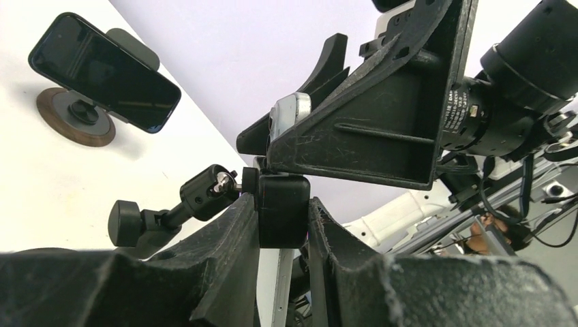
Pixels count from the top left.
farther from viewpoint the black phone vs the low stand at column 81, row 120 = the low stand
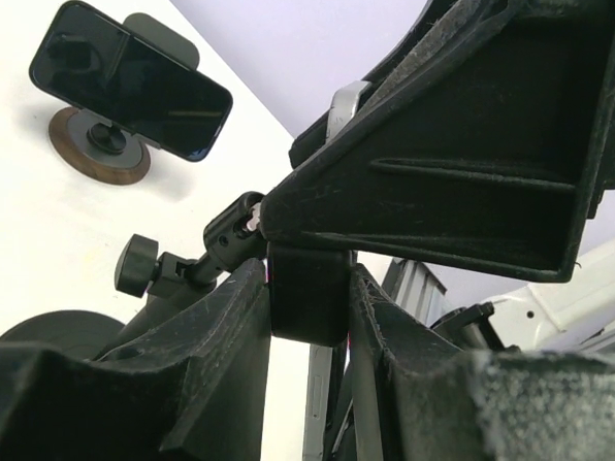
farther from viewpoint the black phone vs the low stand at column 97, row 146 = the low stand
